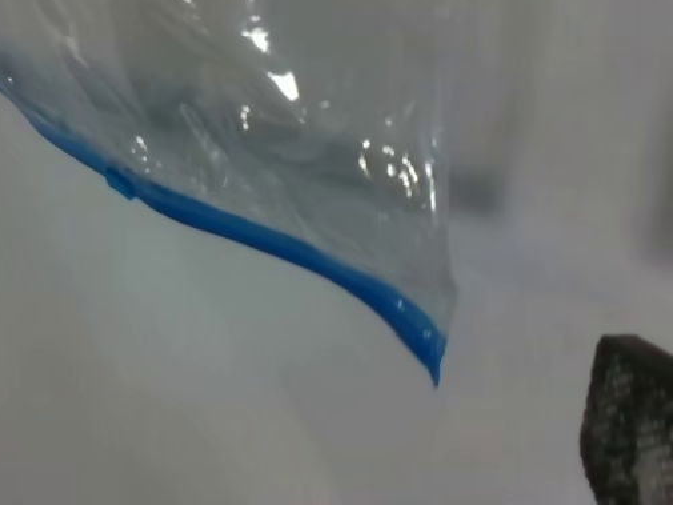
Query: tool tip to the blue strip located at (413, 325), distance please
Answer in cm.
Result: 8
